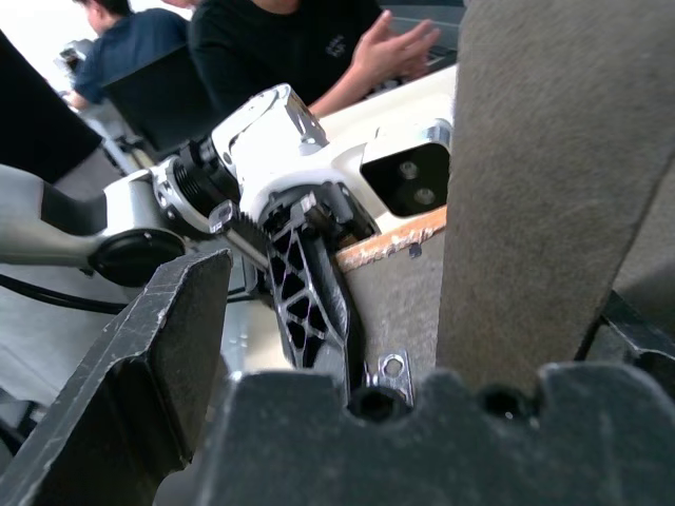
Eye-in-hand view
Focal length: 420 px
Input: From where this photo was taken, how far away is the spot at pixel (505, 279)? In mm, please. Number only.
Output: 71
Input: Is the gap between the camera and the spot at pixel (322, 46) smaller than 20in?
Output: no
